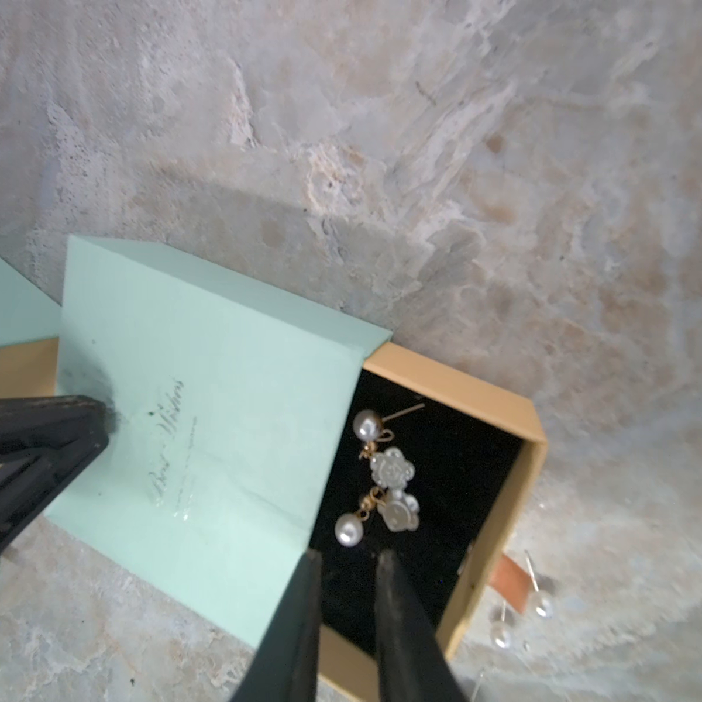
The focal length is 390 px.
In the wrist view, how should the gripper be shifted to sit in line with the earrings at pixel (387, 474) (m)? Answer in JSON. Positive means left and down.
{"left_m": -0.009, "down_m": -0.010}
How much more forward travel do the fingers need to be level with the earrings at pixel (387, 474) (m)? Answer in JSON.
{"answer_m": 0.022}
